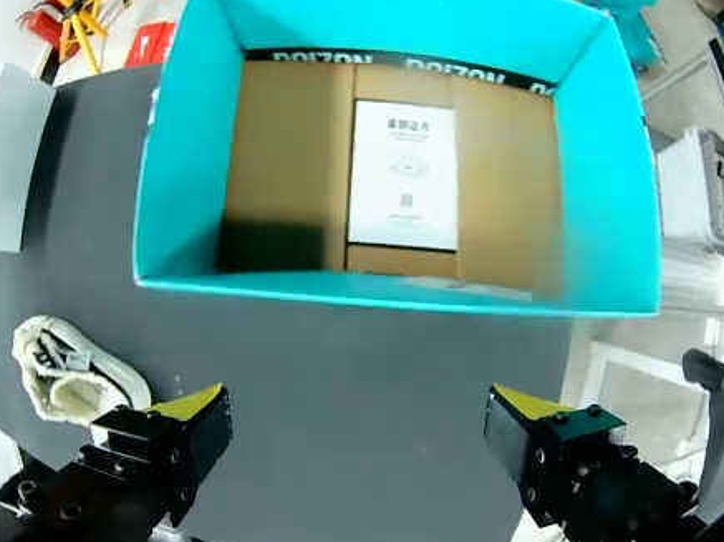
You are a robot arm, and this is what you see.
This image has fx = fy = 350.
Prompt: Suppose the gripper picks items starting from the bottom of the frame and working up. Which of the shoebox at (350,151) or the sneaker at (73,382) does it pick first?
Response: the sneaker

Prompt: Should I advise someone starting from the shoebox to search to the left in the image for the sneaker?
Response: yes

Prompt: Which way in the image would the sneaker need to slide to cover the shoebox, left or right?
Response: right

